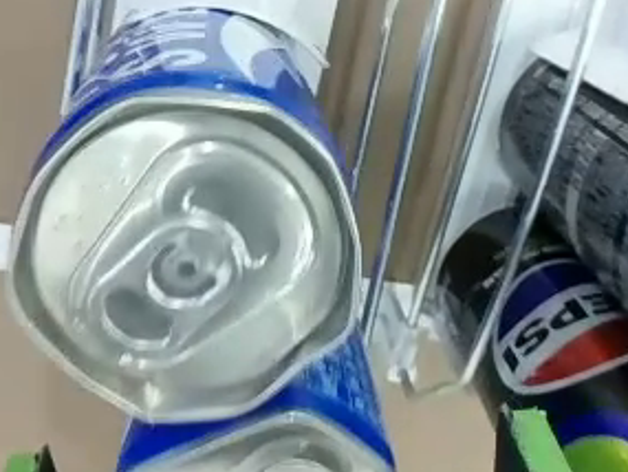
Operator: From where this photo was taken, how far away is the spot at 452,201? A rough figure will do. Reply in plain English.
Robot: The distance between the lens and the spot at 452,201 is 26 cm.
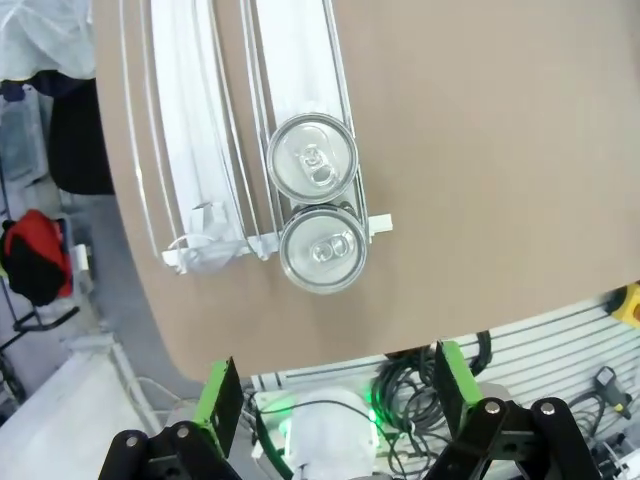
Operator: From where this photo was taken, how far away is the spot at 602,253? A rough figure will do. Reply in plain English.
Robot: The distance between the lens and the spot at 602,253 is 37 cm.
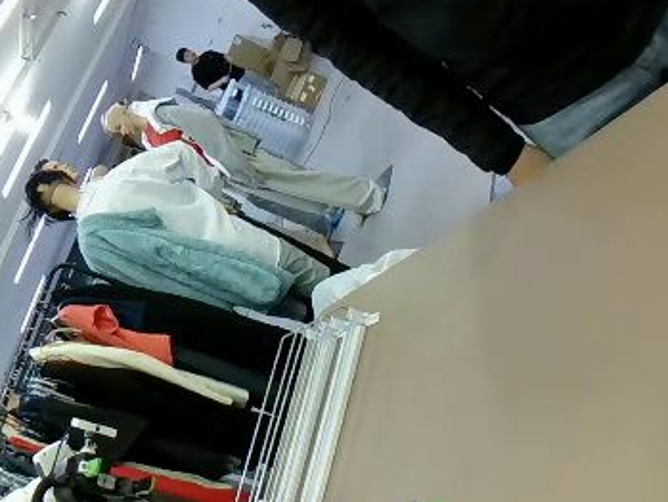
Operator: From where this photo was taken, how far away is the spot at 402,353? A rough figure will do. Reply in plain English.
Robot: The distance between the lens and the spot at 402,353 is 88 cm.
